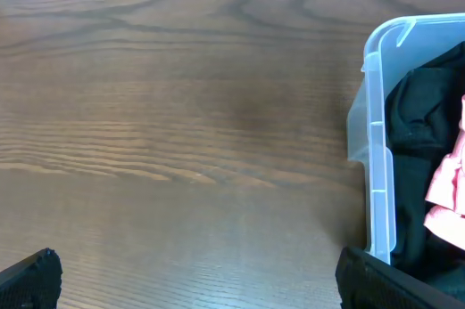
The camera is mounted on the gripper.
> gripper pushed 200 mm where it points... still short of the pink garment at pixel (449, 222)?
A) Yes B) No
B
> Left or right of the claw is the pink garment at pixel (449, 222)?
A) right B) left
A
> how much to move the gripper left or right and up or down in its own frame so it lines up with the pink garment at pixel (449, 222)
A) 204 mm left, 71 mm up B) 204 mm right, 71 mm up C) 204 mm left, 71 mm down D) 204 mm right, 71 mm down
D
